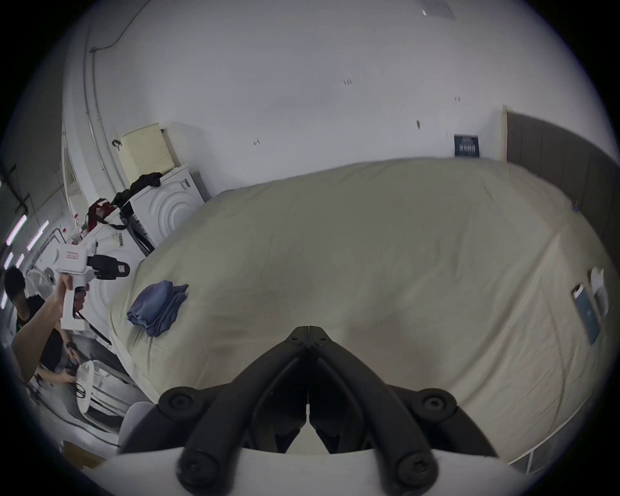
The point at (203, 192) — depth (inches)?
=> 54.5 in
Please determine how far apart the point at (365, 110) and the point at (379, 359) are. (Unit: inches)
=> 41.8 in
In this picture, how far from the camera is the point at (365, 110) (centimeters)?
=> 76.7 cm
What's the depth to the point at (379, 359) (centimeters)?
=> 20.4 cm
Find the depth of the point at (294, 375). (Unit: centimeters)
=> 7.2 cm
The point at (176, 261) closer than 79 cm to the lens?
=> yes
